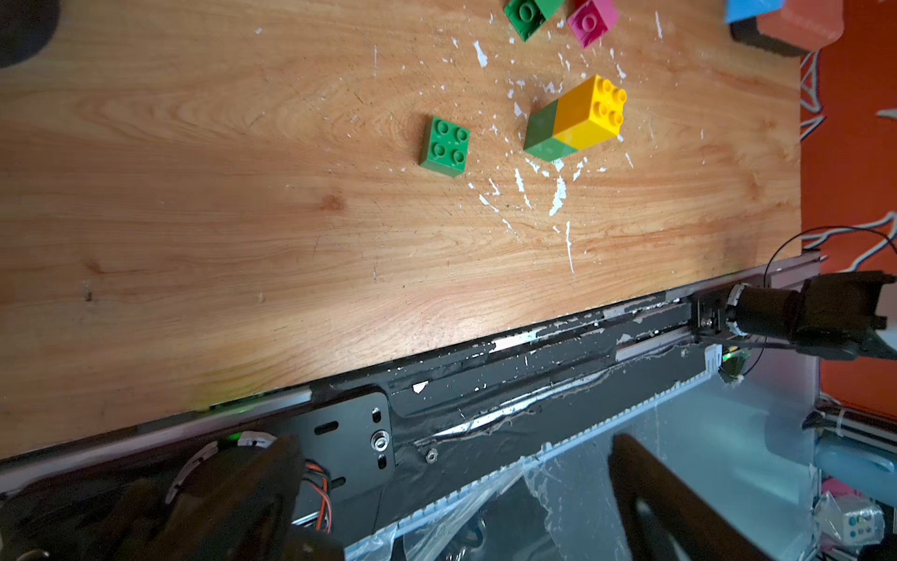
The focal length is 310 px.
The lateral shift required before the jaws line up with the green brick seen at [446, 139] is 0.5 centimeters left.
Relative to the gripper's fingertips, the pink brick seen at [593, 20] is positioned 13.0 centimeters right, 15.1 centimeters up and 29.5 centimeters forward.
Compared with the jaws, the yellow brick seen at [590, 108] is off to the right.
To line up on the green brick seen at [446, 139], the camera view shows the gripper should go up.
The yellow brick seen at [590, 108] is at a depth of 22.4 centimeters.
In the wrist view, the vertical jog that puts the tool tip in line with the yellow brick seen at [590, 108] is 8.4 centimeters up.
